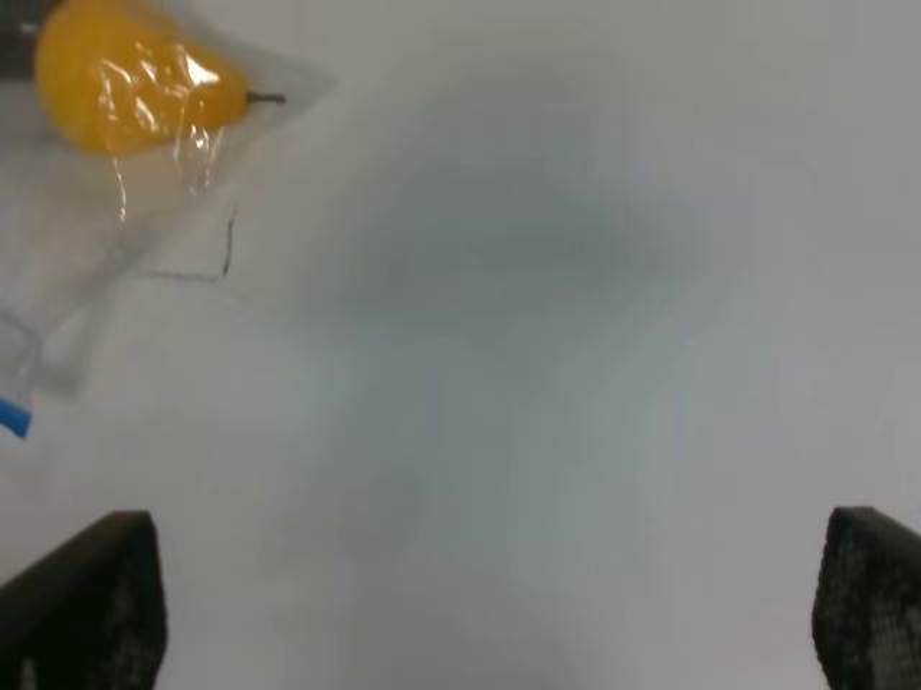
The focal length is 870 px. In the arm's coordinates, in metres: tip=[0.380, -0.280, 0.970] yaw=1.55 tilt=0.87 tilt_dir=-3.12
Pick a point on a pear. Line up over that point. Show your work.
Pear: pixel (124, 81)
Where the gripper would land: below the picture
Error right in the picture ~ -0.160 m
Error up in the picture ~ 0.271 m
Picture right, in the arm's axes = (cos(yaw), sin(yaw)) = (cos(1.55), sin(1.55)) = (0.021, 1.000)
Picture up, in the arm's axes = (-sin(yaw), cos(yaw)) = (-1.000, 0.021)
Move = error right * picture right + error up * picture up = -0.160 * (0.021, 1.000) + 0.271 * (-1.000, 0.021) = (-0.274, -0.154) m
Target = tip + move = (0.380, -0.280) + (-0.274, -0.154) = (0.106, -0.434) m
Length of the move = sqrt((-0.274)**2 + (-0.154)**2) = 0.314 m
Lined up to begin with (within 0.02 m)? 0.314 >= 0.02, so no
